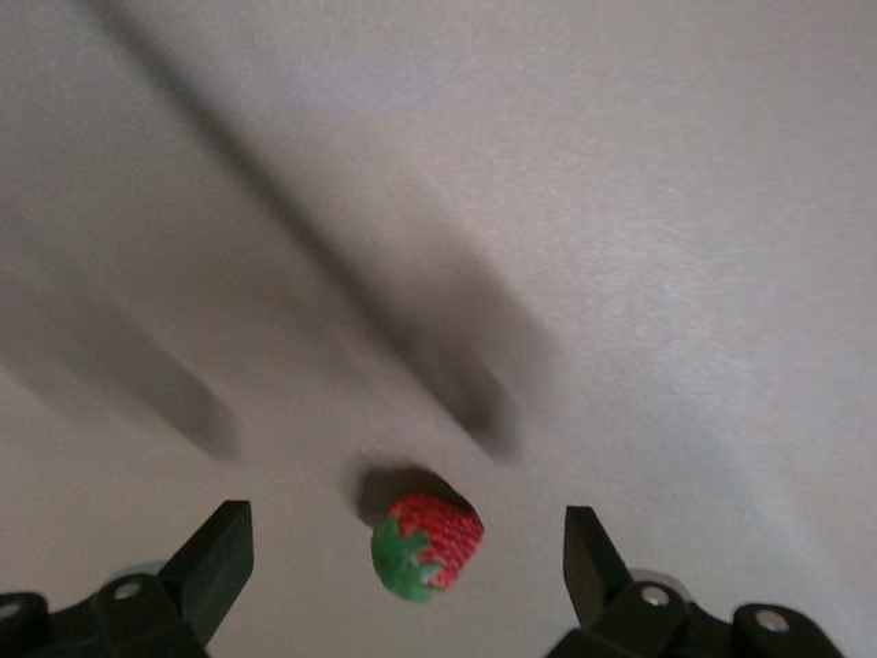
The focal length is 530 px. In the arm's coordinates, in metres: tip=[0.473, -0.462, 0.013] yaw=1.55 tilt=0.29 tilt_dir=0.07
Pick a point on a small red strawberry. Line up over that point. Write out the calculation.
Small red strawberry: at (425, 540)
Going straight down, the gripper lands at: (409, 534)
Gap right in the picture ≈ 0.005 m
Gap up in the picture ≈ -0.002 m
Picture right, in the arm's axes = (cos(yaw), sin(yaw)) = (cos(1.55), sin(1.55)) = (0.021, 1.000)
Picture up, in the arm's axes = (-sin(yaw), cos(yaw)) = (-1.000, 0.021)
Move = gap right × picture right + gap up × picture up = 0.005 × (0.021, 1.000) + (-0.002) × (-1.000, 0.021) = (0.002, 0.005) m
New position = tip + move = (0.473, -0.462) + (0.002, 0.005) = (0.475, -0.457) m
Distance to move = √(0.002² + 0.005²) = 0.005 m
Already lined up (within 0.02 m)? 0.005 < 0.02, so yes
